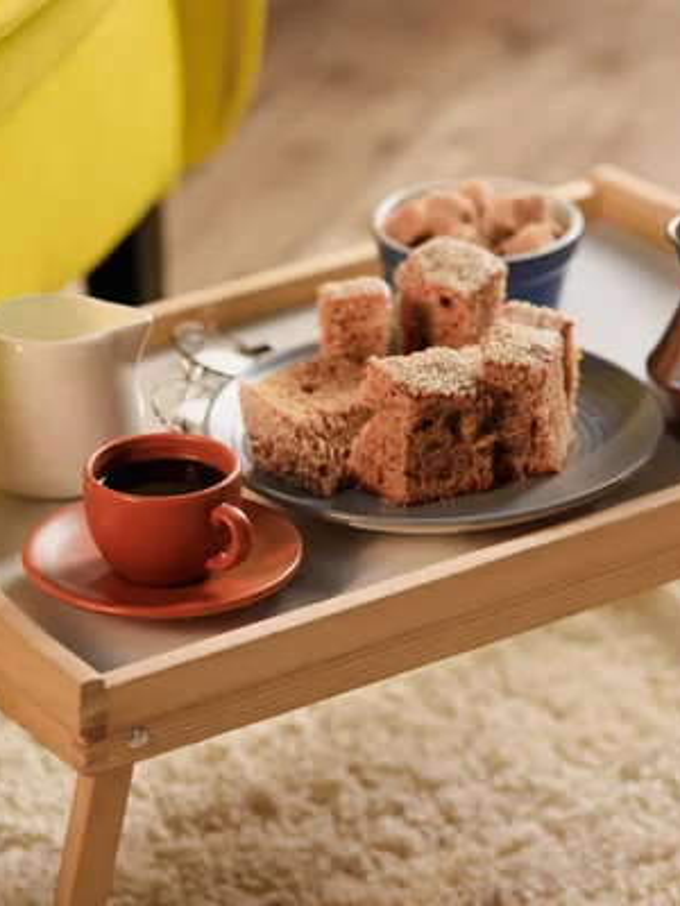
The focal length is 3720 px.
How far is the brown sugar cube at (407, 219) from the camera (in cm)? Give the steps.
Edges: (409, 198), (409, 247)
True size ≈ 2.5 cm
Size in pixels = 247 - 198 = 49 px
Distance from the camera = focal length · true size / size in pixels = 3720 · 2.5 / 49 = 189.8 cm
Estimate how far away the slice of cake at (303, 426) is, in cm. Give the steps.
Edges: (318, 355), (318, 496)
True size ≈ 6.6 cm
Size in pixels = 496 - 355 = 141 px
Distance from the camera = focal length · true size / size in pixels = 3720 · 6.6 / 141 = 174.1 cm
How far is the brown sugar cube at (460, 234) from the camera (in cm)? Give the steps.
Edges: (442, 234), (484, 246)
True size ≈ 2.2 cm
Size in pixels = √((484 - 442)² + (246 - 234)²) = 44 px
Distance from the camera = focal length · true size / size in pixels = 3720 · 2.2 / 44 = 186.0 cm
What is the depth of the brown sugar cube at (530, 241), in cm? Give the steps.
Edges: (500, 252), (559, 228)
True size ≈ 3.2 cm
Size in pixels = √((559 - 500)² + (252 - 228)²) = 64 px
Distance from the camera = focal length · true size / size in pixels = 3720 · 3.2 / 64 = 186.0 cm
